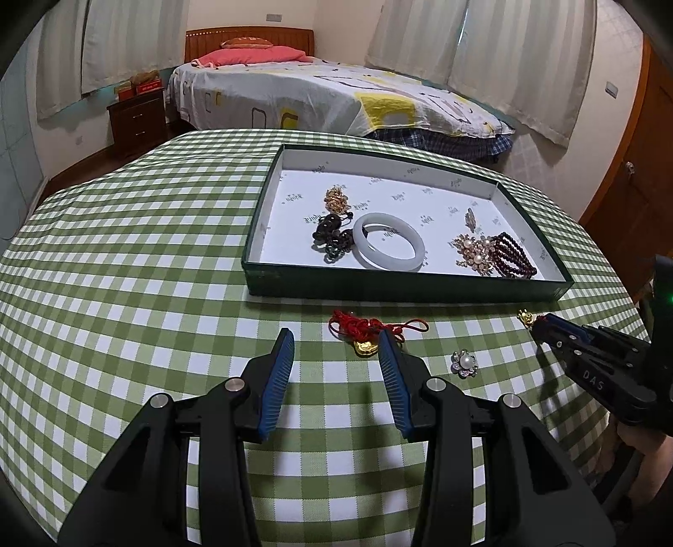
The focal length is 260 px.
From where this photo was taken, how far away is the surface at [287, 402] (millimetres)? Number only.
136
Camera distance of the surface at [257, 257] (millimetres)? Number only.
198
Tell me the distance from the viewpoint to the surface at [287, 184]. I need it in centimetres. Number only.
29.1
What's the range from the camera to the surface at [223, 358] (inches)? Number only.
5.8
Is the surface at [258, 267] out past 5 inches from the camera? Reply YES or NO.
YES
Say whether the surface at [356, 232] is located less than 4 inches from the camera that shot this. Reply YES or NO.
NO
